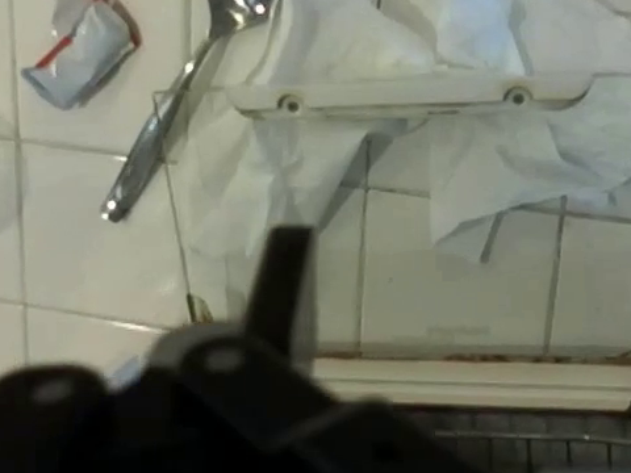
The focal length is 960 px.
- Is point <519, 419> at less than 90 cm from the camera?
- Yep.
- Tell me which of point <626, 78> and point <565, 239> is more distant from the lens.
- Point <565, 239>.
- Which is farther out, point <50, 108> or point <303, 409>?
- Point <50, 108>.
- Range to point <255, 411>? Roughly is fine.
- About 11 cm.
